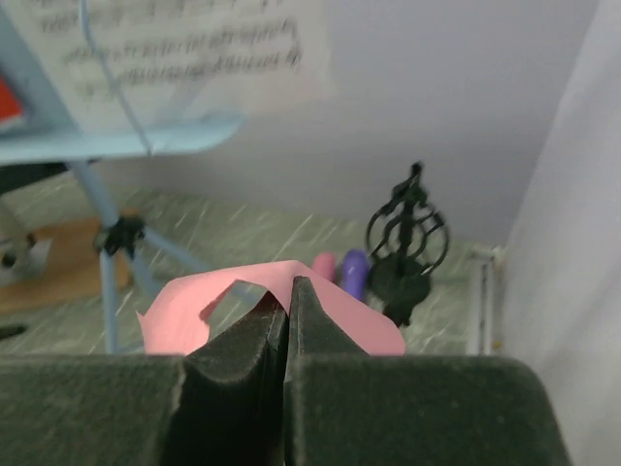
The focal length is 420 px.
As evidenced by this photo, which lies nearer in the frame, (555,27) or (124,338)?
(555,27)

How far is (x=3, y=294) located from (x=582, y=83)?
1.009 metres

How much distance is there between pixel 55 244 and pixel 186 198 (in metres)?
0.285

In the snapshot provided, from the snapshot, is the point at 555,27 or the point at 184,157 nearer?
the point at 555,27

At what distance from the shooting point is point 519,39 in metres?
0.550

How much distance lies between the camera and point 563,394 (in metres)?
0.414

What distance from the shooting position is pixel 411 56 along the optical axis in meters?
0.612

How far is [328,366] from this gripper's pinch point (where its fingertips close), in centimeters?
11.7

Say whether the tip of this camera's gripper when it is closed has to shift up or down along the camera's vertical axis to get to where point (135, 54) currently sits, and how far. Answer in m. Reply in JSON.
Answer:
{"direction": "up", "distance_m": 0.139}

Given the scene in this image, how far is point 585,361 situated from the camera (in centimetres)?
37.8

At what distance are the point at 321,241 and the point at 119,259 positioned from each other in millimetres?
404

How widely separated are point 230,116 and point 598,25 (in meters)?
0.462

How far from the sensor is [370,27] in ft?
1.974

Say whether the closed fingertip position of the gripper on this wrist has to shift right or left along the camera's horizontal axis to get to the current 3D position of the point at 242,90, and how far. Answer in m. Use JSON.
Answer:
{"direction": "left", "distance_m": 0.041}

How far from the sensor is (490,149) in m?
0.675

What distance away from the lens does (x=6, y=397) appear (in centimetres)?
3.1

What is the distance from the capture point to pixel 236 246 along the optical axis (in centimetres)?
85.4

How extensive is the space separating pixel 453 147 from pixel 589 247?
1.063 feet

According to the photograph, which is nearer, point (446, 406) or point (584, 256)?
point (446, 406)

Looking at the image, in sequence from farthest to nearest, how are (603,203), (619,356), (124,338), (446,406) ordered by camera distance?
(124,338)
(603,203)
(619,356)
(446,406)

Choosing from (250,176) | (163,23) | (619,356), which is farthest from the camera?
(250,176)

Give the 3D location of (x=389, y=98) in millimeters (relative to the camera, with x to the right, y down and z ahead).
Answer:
(126, -214, 669)

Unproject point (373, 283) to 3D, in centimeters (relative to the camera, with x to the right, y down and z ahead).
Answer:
(11.1, 9.0, 74.8)

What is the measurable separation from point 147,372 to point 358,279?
0.709 meters

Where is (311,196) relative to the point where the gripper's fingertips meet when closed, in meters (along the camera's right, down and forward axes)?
(0.009, -0.093, 0.722)

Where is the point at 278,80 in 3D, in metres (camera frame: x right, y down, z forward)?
(-0.021, -0.102, 0.280)

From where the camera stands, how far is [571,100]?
0.541 m
